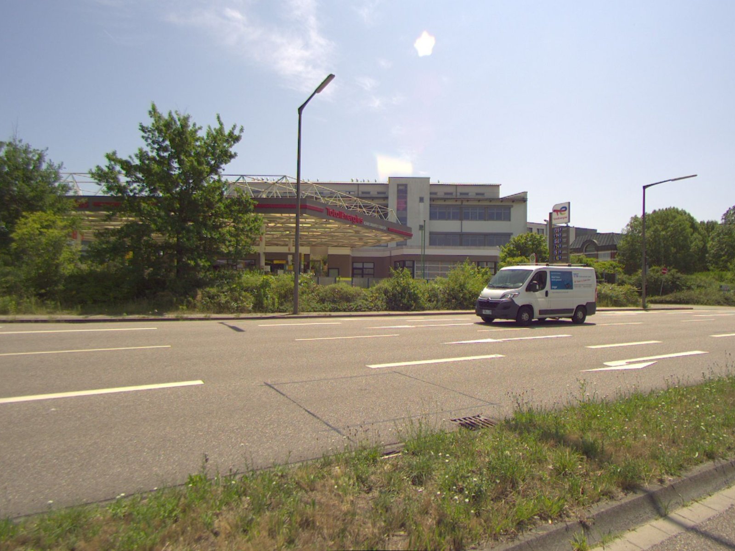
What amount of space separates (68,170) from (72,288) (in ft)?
41.0

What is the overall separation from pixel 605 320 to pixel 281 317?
1234 cm

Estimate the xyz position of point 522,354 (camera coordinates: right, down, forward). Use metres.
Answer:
(3.10, 1.53, 8.96)

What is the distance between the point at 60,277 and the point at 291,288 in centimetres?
956

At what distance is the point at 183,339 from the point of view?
1024cm

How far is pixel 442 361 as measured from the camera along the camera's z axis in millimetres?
7957

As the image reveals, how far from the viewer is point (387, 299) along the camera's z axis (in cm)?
2336

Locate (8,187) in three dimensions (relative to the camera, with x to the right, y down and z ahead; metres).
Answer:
(-15.97, -3.78, 20.68)

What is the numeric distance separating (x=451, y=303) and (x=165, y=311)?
14.5 meters

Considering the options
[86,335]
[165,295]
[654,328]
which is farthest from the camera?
[165,295]

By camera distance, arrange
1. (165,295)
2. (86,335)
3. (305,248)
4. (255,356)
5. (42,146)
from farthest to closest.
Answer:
1. (305,248)
2. (42,146)
3. (165,295)
4. (86,335)
5. (255,356)

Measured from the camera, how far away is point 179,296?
779 inches

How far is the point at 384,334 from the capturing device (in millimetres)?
11468

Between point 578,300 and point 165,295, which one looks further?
point 165,295

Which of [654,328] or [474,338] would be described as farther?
[654,328]

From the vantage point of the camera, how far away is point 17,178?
20699mm

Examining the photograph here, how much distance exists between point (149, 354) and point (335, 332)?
4.91 meters

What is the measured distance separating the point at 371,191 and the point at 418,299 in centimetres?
5206

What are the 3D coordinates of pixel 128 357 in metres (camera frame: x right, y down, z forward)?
(-4.07, 1.35, 7.85)

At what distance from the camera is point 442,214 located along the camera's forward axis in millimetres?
73138

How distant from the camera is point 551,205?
31.6 meters

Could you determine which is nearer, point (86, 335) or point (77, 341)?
point (77, 341)

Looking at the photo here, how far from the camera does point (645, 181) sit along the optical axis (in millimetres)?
32146
